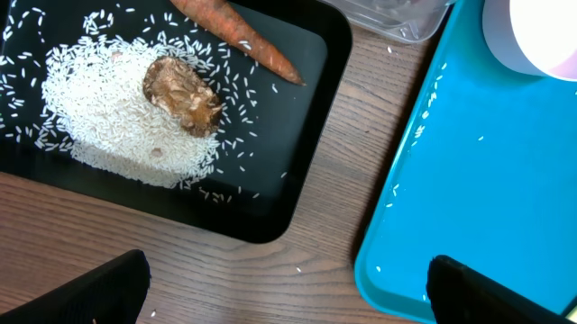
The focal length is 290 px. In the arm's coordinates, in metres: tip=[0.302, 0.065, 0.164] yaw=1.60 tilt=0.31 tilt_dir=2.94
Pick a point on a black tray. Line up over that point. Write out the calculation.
Black tray: pixel (303, 25)
Where the gripper would land: (274, 172)
Gap right in the image ≈ 0.023 m
Gap up in the image ≈ 0.123 m
Image right, in the arm's axes = (cos(yaw), sin(yaw)) = (cos(1.60), sin(1.60)) = (-0.029, 1.000)
Image up, in the arm's axes = (-sin(yaw), cos(yaw)) = (-1.000, -0.029)
Move = gap right × image right + gap up × image up = 0.023 × (-0.029, 1.000) + 0.123 × (-1.000, -0.029) = (-0.124, 0.019) m
Goal = tip + move = (0.302, 0.065) + (-0.124, 0.019) = (0.178, 0.084) m
Length of the move = √((-0.124)² + 0.019²) = 0.125 m
Lined up before moving (within 0.02 m)? 0.125 ≥ 0.02, so no
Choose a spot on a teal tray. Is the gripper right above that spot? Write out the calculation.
Teal tray: pixel (478, 205)
Where the gripper would land: (274, 172)
Gap right in the image ≈ 0.197 m
Gap up in the image ≈ -0.034 m
Image right, in the arm's axes = (cos(yaw), sin(yaw)) = (cos(1.60), sin(1.60)) = (-0.029, 1.000)
Image up, in the arm's axes = (-sin(yaw), cos(yaw)) = (-1.000, -0.029)
Move = gap right × image right + gap up × image up = 0.197 × (-0.029, 1.000) + (-0.034) × (-1.000, -0.029) = (0.028, 0.198) m
Goal = tip + move = (0.302, 0.065) + (0.028, 0.198) = (0.330, 0.263) m
Length of the move = √(0.028² + 0.198²) = 0.200 m
Lined up (within 0.02 m)? 0.200 ≥ 0.02, so no
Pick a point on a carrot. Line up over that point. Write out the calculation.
Carrot: pixel (213, 13)
Where the gripper would land: (274, 172)
Gap right in the image ≈ -0.046 m
Gap up in the image ≈ 0.124 m
Image right, in the arm's axes = (cos(yaw), sin(yaw)) = (cos(1.60), sin(1.60)) = (-0.029, 1.000)
Image up, in the arm's axes = (-sin(yaw), cos(yaw)) = (-1.000, -0.029)
Move = gap right × image right + gap up × image up = -0.046 × (-0.029, 1.000) + 0.124 × (-1.000, -0.029) = (-0.123, -0.050) m
Goal = tip + move = (0.302, 0.065) + (-0.123, -0.050) = (0.179, 0.015) m
Length of the move = √((-0.123)² + (-0.050)²) = 0.133 m
Lined up before moving (within 0.02 m)? 0.133 ≥ 0.02, so no
